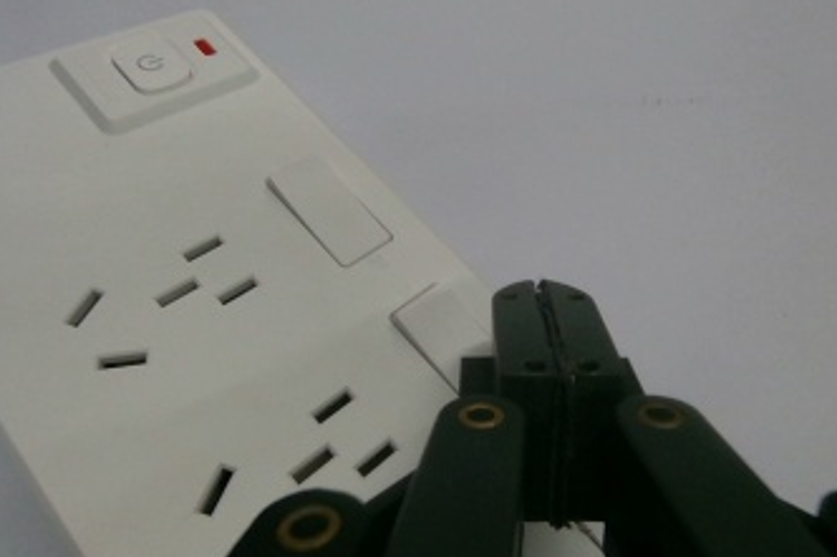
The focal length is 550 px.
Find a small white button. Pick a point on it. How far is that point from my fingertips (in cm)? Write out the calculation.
Where the fingertips would meet: pixel (528, 333), depth ≈ 11.4 cm
Small white button: pixel (437, 326), depth ≈ 11.4 cm
Ahead = object depth - fingertip depth = 11.4 - 11.4 = 0.0 cm
Right of the fingertips ≈ -1.9 cm
Down from the fingertips ≈ -0.2 cm
Distance = sqrt(ahead^2 + right^2 + down^2) = sqrt(0.0^2 + (-1.9)^2 + (-0.2)^2) = 1.9 cm
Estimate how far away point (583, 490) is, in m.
0.079
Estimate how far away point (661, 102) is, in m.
0.208
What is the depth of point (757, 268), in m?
0.175
